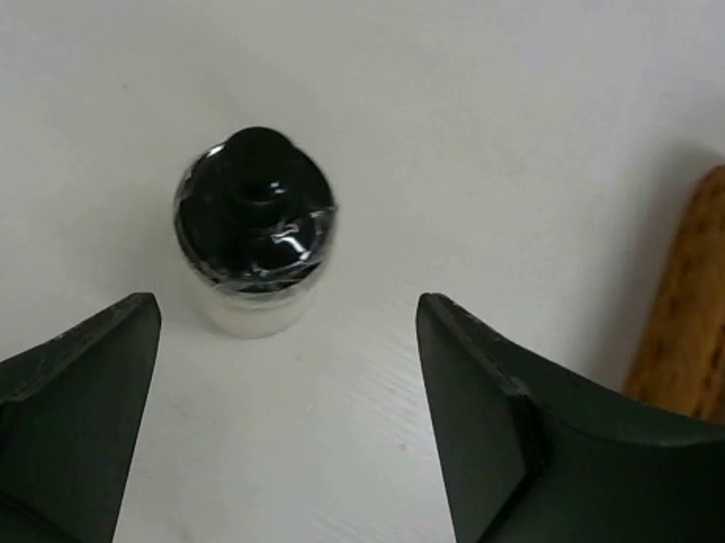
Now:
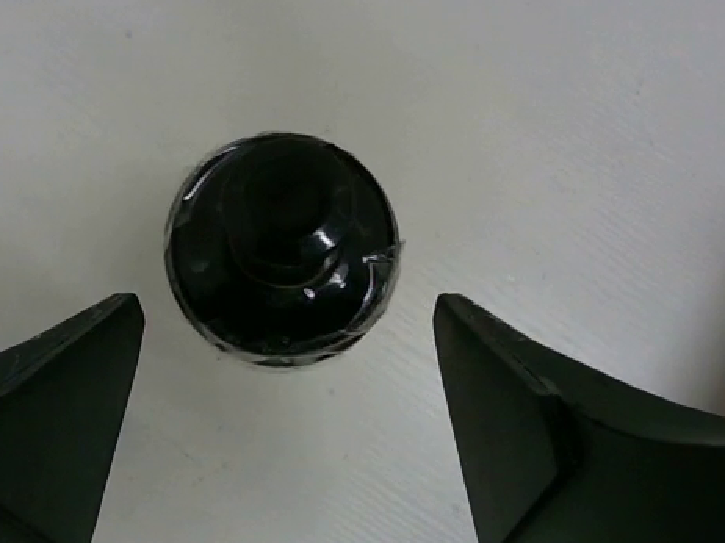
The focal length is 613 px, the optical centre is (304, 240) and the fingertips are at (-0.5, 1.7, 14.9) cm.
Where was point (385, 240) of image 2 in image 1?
[326, 203]
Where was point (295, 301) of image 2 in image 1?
[266, 242]
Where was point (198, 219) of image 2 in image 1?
[198, 192]
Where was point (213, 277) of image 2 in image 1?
[210, 231]
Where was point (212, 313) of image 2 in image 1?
[210, 254]
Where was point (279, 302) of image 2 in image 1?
[255, 242]
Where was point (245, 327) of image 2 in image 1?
[232, 262]
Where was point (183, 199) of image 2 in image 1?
[186, 179]
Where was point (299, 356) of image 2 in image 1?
[271, 281]
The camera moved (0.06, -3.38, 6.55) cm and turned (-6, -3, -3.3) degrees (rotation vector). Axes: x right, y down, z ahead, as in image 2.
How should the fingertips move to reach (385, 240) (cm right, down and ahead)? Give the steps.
In image 1: (326, 203)
Lens distortion: small
Corrected for the turn = (326, 203) rotated by (6, 3, 3.3) degrees = (363, 140)
Shift in y = 140 - 240 = -100 px
Pixels from centre = 140 - 240 = -100 px
Depth = (focal length * move down - pixels from centre * move ahead) / shift = (613 * (-3.38) - (-100) * 6.55) / (-100) = (-2071.94 - (-655)) / (-100) = -1416.94 / (-100) = 14.2 cm
Right of the camera = (x - centre x) * depth / focal length = (385 - 304) * 14.2 / 613 = 1.9 cm
Down from the camera = (y - centre y) * depth / focal length = (240 - 240) * 14.2 / 613 = 0.0 cm
From the fingertips = (right, down, depth) - fingertips = (1.9, 0.0, 14.2) - (-0.5, 1.7, 14.9) = (2.4, -1.7, -0.7) cm
Would the fingertips close on that exact spot? maybe
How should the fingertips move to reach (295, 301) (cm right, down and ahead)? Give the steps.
In image 1: (266, 242)
Lens distortion: small
Corrected for the turn = (266, 242) rotated by (6, 3, 3.3) degrees = (300, 176)
Shift in y = 176 - 301 = -125 px
Pixels from centre = 176 - 240 = -64 px
Depth = (focal length * move down - pixels from centre * move ahead) / shift = (613 * (-3.38) - (-64) * 6.55) / (-125) = (-2071.94 - (-419.2)) / (-125) = -1652.74 / (-125) = 13.2 cm
Right of the camera = (x - centre x) * depth / focal length = (295 - 304) * 13.2 / 613 = -0.2 cm
Down from the camera = (y - centre y) * depth / focal length = (301 - 240) * 13.2 / 613 = 1.3 cm
From the fingertips = (right, down, depth) - fingertips = (-0.2, 1.3, 13.2) - (-0.5, 1.7, 14.9) = (0.3, -0.4, -1.7) cm
Would the fingertips close on that exact spot? maybe
